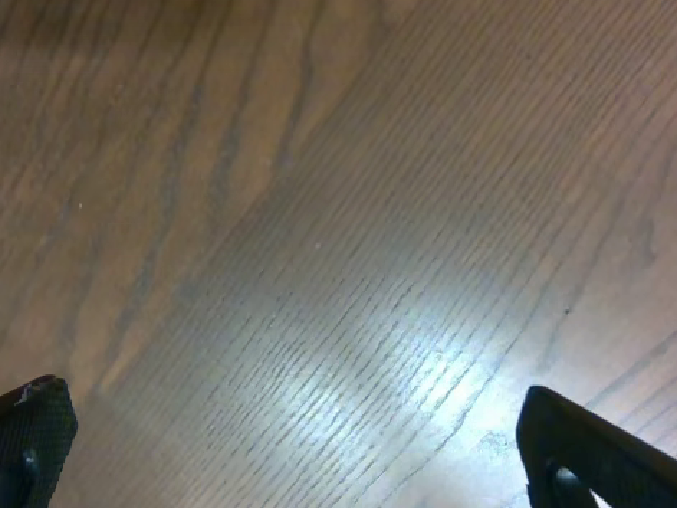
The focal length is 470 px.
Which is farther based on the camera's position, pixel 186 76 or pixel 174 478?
pixel 174 478

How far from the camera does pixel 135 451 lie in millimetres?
235

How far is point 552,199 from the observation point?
0.774ft

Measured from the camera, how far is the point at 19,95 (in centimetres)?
18.4

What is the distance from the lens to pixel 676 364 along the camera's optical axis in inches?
10.79

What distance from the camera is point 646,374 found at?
0.27 metres

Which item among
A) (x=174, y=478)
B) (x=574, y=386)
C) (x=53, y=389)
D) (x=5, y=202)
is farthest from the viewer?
(x=574, y=386)

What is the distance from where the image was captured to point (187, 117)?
19.8 centimetres

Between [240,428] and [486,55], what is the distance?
0.708 feet

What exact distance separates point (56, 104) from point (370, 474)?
0.24m

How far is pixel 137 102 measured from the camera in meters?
0.19

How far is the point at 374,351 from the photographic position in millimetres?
242

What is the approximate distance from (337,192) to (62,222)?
0.13m

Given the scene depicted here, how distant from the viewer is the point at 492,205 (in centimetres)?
23.2

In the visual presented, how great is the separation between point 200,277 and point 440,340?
0.412ft

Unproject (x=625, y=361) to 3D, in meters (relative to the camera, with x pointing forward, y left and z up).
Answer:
(0.268, -0.154, -0.058)

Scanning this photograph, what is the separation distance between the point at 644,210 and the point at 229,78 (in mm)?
211

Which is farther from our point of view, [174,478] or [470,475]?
[470,475]

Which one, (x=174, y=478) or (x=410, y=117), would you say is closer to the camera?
(x=410, y=117)

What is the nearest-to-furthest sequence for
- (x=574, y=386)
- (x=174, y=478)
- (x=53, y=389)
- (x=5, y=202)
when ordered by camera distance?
(x=53, y=389)
(x=5, y=202)
(x=174, y=478)
(x=574, y=386)

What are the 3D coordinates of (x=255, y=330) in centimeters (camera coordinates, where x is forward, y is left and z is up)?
(22.8, 4.2, -3.8)

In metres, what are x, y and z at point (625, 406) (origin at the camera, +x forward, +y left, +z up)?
(0.276, -0.159, -0.085)

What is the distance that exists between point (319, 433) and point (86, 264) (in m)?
0.15
